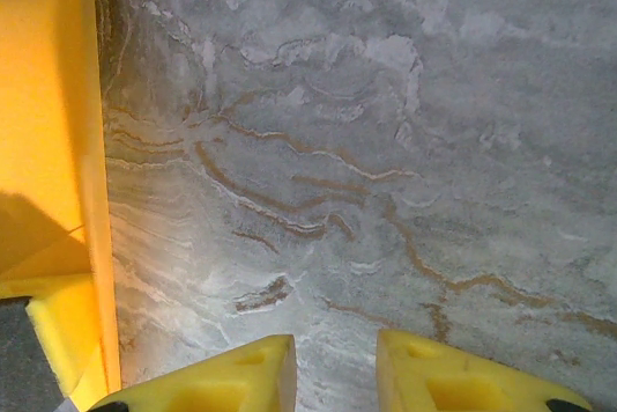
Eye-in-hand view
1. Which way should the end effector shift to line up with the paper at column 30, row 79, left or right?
Left.
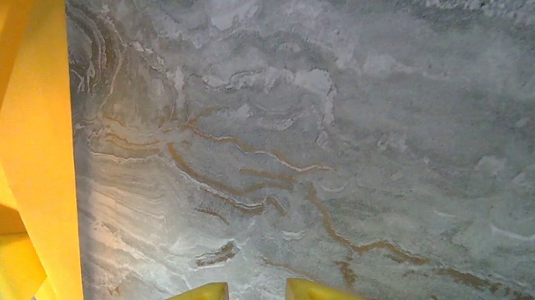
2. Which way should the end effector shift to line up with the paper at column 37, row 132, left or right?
Left.
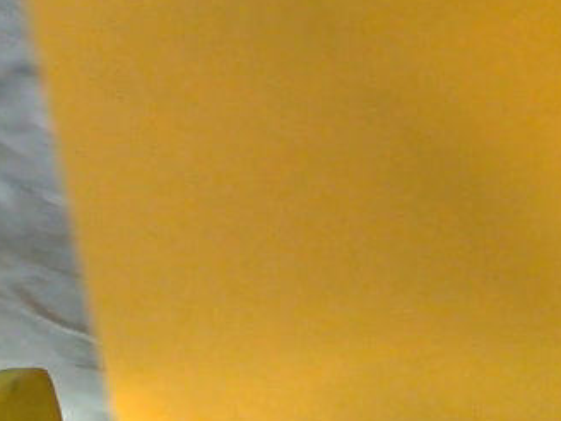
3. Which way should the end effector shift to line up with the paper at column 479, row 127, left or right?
Right.
